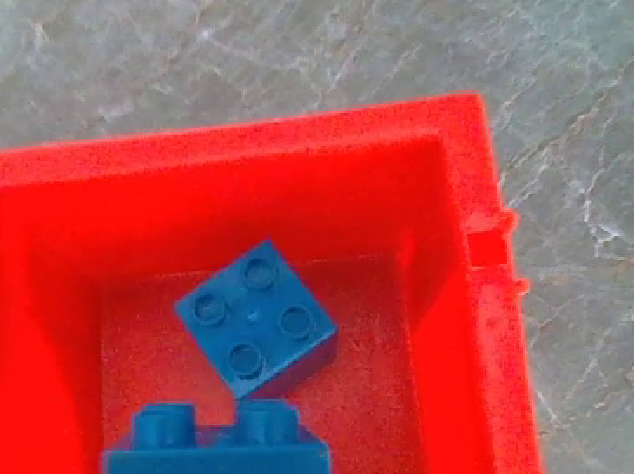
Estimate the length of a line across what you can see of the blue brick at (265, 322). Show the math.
True size: about 3.1 cm
Edges: (210, 362), (308, 292)
Size in pixels = sqrt((308 - 210)^2 + (362 - 292)^2) = 120 px
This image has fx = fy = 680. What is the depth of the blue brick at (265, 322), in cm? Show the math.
Distance = focal length * true size / size in pixels = 680 * 3.1 / 120 = 17.6 cm
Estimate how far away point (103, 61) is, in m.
0.249
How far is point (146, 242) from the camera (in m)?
0.189
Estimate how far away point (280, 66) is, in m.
0.238
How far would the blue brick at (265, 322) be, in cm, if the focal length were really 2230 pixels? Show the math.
Distance = focal length * true size / size in pixels = 2230 * 3.1 / 120 = 57.6 cm
